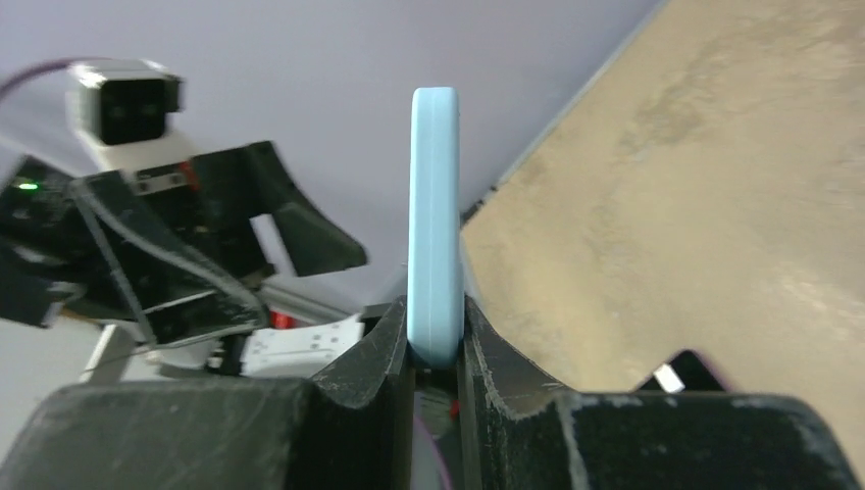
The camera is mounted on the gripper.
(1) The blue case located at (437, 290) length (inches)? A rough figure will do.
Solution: 3 in
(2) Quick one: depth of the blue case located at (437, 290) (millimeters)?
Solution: 101 mm
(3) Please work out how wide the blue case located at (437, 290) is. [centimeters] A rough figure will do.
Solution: 1 cm
